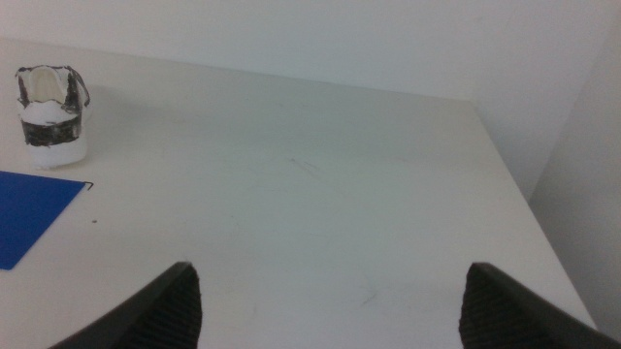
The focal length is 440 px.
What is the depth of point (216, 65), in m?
0.623
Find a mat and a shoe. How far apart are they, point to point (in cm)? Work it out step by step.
Mat: pixel (29, 213), depth ~ 33.4 cm
Shoe: pixel (51, 105), depth ~ 36.3 cm
Gap in the image plane ~ 8.7 cm
Depth gap = 36.3 - 33.4 = 2.9 cm
Straight-line distance = sqrt(gap in the image plane**2 + depth gap**2) = sqrt(8.7**2 + 2.9**2) = 9.2 cm
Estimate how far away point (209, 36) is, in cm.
60.1
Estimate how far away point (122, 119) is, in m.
0.469
